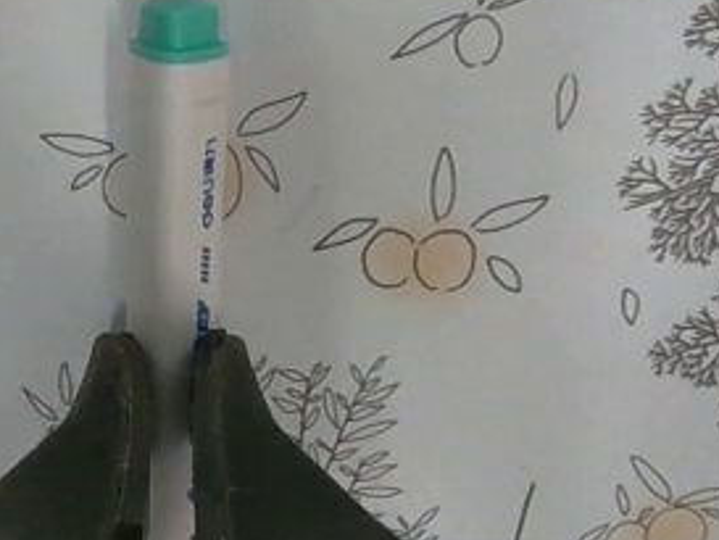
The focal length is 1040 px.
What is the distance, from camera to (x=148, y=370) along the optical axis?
0.406 ft

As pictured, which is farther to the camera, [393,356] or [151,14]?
[393,356]

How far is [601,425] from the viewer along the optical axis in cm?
16.6

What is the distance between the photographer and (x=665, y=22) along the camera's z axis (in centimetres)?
14.5

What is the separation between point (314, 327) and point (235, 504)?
0.226 feet

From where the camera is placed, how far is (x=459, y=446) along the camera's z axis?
0.16 m

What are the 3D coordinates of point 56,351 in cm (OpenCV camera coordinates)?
(-4.5, 1.2, 14.9)

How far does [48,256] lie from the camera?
14.4 centimetres

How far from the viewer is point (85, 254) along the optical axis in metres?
0.14

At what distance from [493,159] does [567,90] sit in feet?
0.04

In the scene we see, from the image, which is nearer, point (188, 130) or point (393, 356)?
point (188, 130)

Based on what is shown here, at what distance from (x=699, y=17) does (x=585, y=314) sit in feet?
0.14

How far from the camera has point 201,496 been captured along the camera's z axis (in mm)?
89

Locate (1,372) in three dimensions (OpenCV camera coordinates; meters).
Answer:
(-0.053, 0.015, 0.149)

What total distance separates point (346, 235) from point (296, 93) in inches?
0.86

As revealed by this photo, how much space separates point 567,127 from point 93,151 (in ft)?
0.21

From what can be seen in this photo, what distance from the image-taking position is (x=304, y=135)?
0.14 metres

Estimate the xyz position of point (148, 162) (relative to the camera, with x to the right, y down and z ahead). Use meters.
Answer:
(-0.029, -0.015, 0.138)

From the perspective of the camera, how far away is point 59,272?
14.5 centimetres

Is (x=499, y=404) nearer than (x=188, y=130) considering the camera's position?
No

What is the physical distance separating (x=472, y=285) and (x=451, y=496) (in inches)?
1.39
